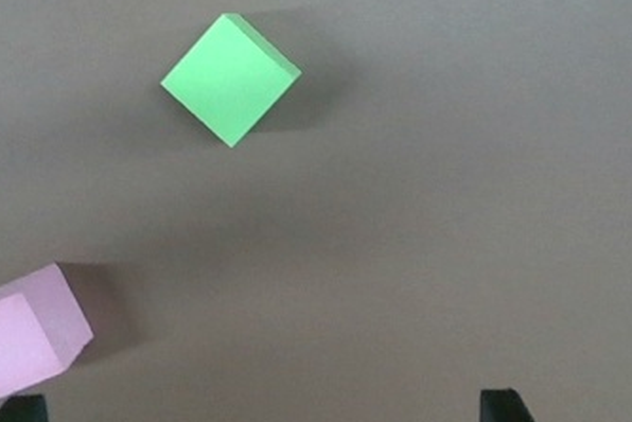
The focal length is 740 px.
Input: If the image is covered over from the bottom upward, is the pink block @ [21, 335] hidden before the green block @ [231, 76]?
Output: Yes
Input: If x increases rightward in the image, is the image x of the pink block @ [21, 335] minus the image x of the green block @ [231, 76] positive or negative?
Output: Negative
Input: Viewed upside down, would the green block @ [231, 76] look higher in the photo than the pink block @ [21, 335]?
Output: No
